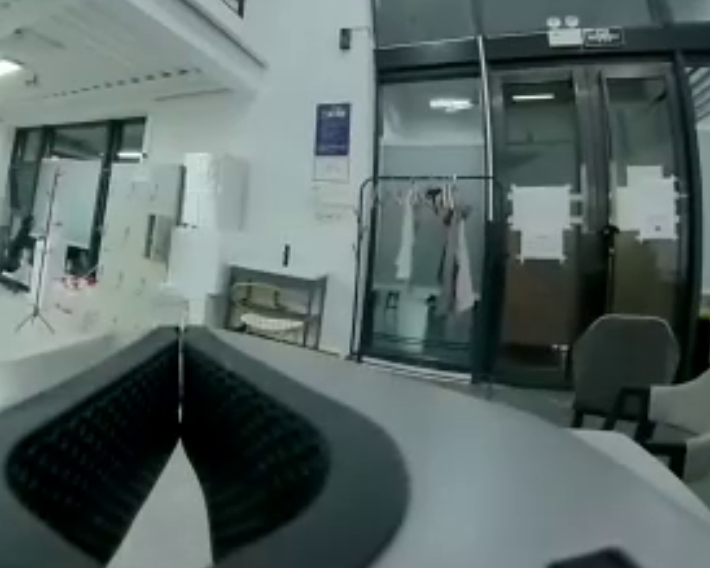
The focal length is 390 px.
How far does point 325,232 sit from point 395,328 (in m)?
0.974

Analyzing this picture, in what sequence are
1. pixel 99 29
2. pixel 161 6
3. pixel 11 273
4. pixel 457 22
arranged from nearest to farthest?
pixel 161 6 < pixel 99 29 < pixel 457 22 < pixel 11 273

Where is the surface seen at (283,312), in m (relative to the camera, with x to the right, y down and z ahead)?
(-0.525, 0.228, 3.106)

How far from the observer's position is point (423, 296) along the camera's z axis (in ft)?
11.109

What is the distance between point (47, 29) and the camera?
202.2 cm

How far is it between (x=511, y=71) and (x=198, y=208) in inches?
111.05

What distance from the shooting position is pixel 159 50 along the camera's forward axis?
2.702 meters

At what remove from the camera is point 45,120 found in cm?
369.4

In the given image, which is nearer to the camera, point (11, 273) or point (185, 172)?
point (185, 172)

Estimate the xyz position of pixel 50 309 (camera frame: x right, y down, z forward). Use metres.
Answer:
(-3.087, 0.506, 3.437)

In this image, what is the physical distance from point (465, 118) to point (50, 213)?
454.5cm

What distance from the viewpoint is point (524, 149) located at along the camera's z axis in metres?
3.098

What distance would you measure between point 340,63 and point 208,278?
209.0 cm

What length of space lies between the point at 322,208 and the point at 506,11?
230.8 centimetres

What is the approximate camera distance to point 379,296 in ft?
11.344

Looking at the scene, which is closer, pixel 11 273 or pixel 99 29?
pixel 99 29

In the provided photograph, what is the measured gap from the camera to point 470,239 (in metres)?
3.224

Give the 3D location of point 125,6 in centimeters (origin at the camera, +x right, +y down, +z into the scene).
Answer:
(-125.7, -160.3, 162.6)

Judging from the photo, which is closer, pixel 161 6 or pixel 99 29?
pixel 161 6

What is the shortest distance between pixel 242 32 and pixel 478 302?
9.189 ft

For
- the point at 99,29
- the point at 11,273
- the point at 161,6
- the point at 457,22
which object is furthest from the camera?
the point at 11,273

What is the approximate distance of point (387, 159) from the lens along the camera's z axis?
334.1cm

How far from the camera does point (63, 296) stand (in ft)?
11.270
